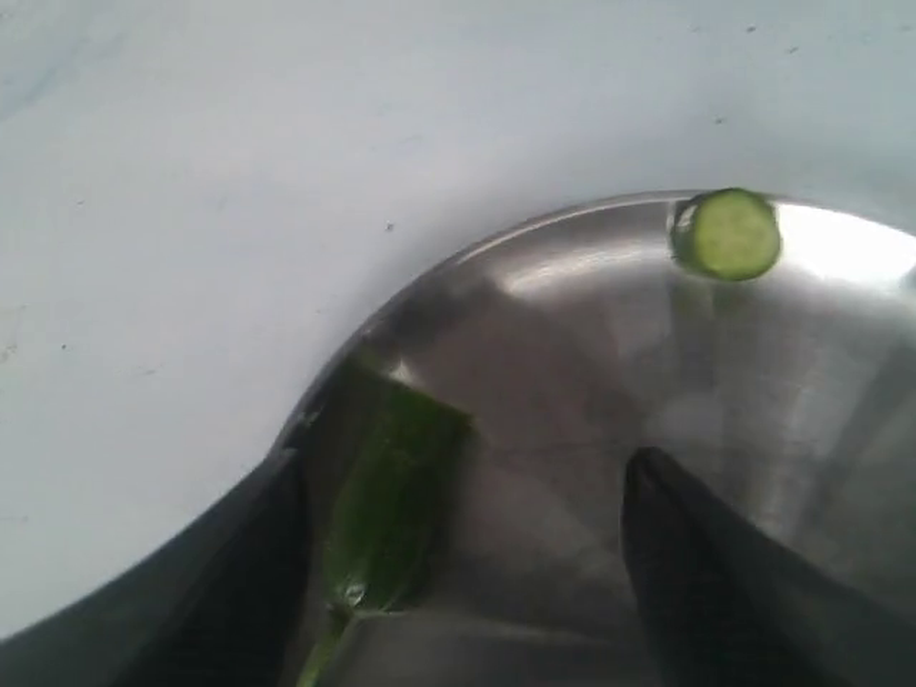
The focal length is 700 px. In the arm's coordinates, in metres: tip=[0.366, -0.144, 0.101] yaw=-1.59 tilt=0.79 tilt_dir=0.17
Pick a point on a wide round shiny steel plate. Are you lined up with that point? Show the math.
Wide round shiny steel plate: pixel (587, 351)
Spot straight below the gripper: (521, 572)
Error right in the picture: about 0.023 m
Error up in the picture: about 0.063 m
Picture right, in the arm's axes = (cos(yaw), sin(yaw)) = (cos(-1.59), sin(-1.59)) = (-0.019, -1.000)
Picture up, in the arm's axes = (-sin(yaw), cos(yaw)) = (1.000, -0.019)
Move = error right * picture right + error up * picture up = 0.023 * (-0.019, -1.000) + 0.063 * (1.000, -0.019) = (0.063, -0.024) m
Target = tip + move = (0.366, -0.144) + (0.063, -0.024) = (0.429, -0.168) m
Distance to move = sqrt(0.063^2 + (-0.024)^2) = 0.067 m
Lined up (within 0.02 m)? 0.067 >= 0.02, so no
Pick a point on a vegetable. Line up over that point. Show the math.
Vegetable: pixel (726, 236)
Spot straight below the gripper: (521, 572)
Error right in the picture: about 0.064 m
Error up in the picture: about 0.089 m
Picture right, in the arm's axes = (cos(yaw), sin(yaw)) = (cos(-1.59), sin(-1.59)) = (-0.019, -1.000)
Picture up, in the arm's axes = (-sin(yaw), cos(yaw)) = (1.000, -0.019)
Move = error right * picture right + error up * picture up = 0.064 * (-0.019, -1.000) + 0.089 * (1.000, -0.019) = (0.088, -0.066) m
Target = tip + move = (0.366, -0.144) + (0.088, -0.066) = (0.454, -0.210) m
Distance to move = sqrt(0.088^2 + (-0.066)^2) = 0.110 m
Lined up already (within 0.02 m)? 0.110 >= 0.02, so no
